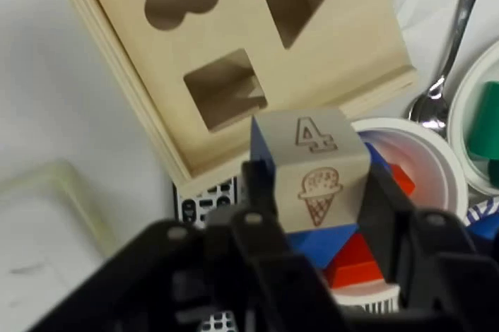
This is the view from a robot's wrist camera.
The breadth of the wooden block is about 0.030m.
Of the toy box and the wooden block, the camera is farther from the toy box.
